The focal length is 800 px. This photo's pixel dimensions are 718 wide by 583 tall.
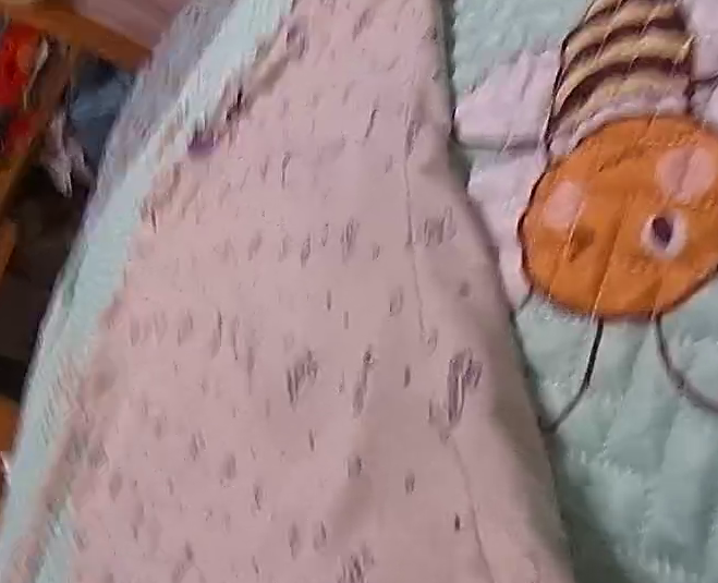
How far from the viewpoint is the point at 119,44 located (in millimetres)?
2525

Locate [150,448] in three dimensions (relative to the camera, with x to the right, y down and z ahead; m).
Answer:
(-0.122, 0.086, 0.454)

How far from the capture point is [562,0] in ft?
0.859

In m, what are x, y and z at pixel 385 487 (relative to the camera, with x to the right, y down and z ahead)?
(0.007, 0.056, 0.229)

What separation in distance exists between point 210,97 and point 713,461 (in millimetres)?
767

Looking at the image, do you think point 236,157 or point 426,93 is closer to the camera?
point 426,93

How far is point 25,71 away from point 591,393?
2645 mm

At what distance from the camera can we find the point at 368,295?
11.01 inches

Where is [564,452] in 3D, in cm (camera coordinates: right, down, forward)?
(4.7, 3.6, 17.9)

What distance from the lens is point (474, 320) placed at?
0.216 m

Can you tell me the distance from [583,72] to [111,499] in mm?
400

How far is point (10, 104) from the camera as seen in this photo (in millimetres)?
2508

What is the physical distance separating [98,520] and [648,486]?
1.426ft

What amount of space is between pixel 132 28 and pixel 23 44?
375 millimetres

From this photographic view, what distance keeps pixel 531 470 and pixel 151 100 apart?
1.444 m

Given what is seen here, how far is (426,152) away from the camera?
282 mm

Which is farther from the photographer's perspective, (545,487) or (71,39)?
(71,39)

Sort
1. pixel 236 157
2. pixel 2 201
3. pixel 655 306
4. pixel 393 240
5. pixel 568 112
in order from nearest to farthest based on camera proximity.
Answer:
pixel 655 306 < pixel 568 112 < pixel 393 240 < pixel 236 157 < pixel 2 201

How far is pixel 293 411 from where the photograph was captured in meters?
0.300

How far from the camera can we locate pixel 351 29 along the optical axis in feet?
1.484

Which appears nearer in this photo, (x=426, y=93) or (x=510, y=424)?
(x=510, y=424)

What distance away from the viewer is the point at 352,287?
294mm

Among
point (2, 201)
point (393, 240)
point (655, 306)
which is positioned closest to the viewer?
point (655, 306)
